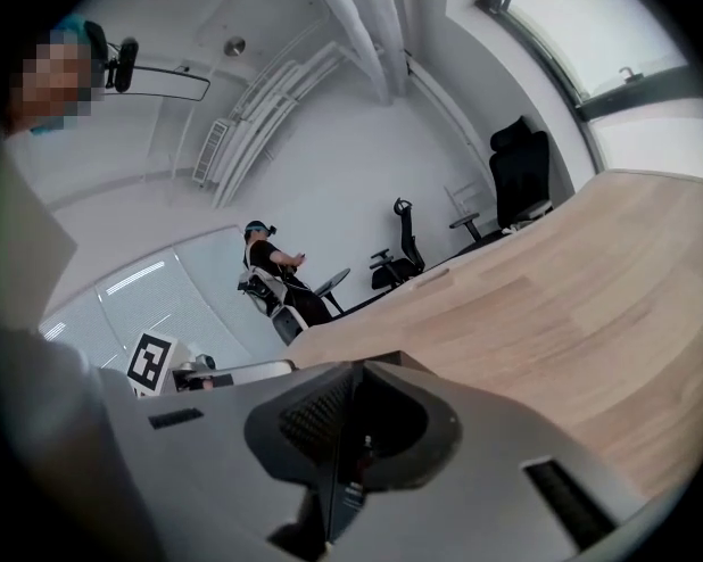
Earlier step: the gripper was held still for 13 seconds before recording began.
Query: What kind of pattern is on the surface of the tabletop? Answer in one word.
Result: Woodgrain
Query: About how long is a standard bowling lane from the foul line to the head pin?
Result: A standard bowling lane is about 60 feet, or roughly 18.3 metres, from the foul line to the head pin.
Query: In this picture, how far from the camera is the person at (269, 266) (meters)?
Result: Roughly 1.23 metres
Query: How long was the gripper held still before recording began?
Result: The gripper was held still for 13 seconds.
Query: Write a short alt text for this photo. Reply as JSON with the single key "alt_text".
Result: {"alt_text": "Fisheye view from a gripper over a wooden surface in a white room, with office chairs and people wearing head-mounted gear"}
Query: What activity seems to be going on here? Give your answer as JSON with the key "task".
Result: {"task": "Someone appears to be handling a gripper at a table, perhaps to record a demonstration, but no object is clearly being gripped"}
